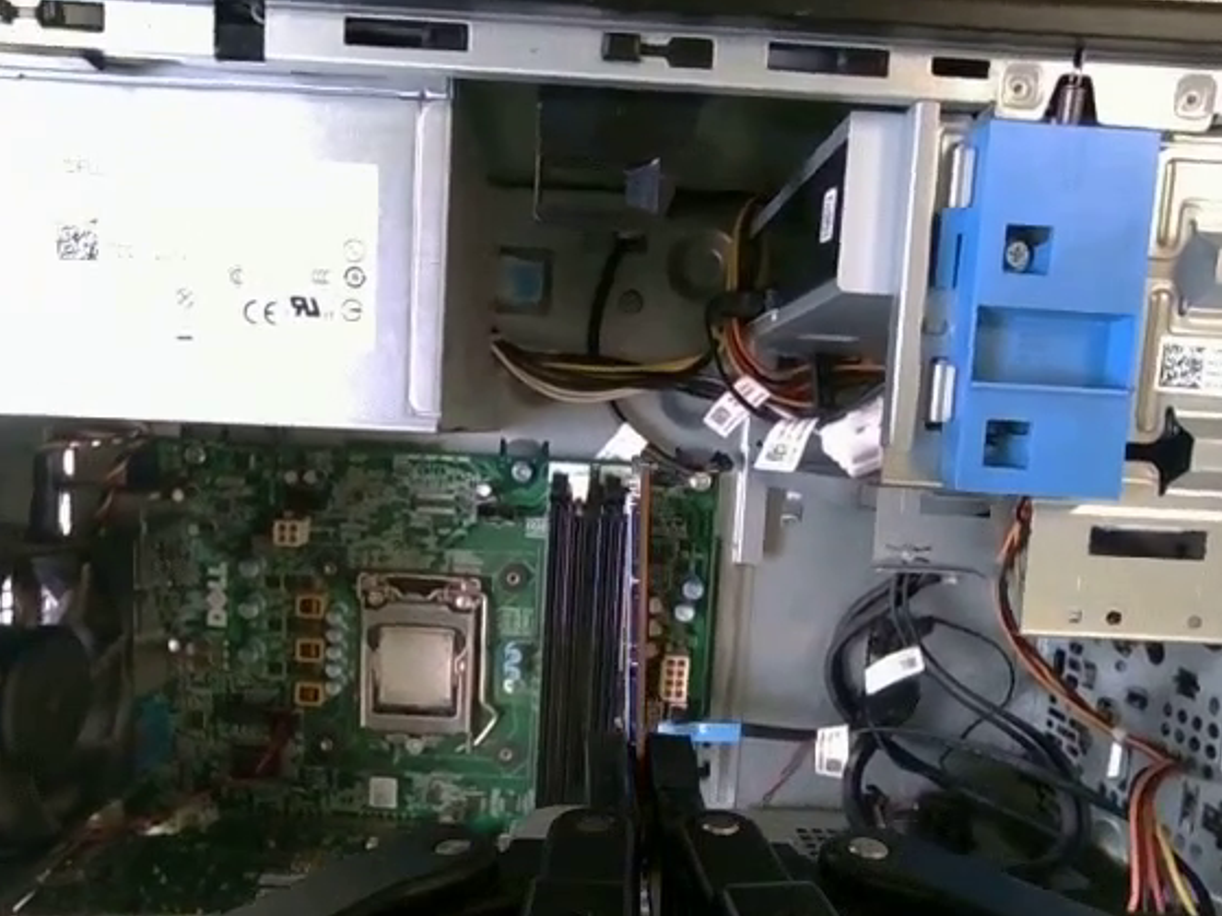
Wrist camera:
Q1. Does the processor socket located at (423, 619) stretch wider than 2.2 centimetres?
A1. Yes

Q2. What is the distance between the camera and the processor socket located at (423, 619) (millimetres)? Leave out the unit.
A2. 352

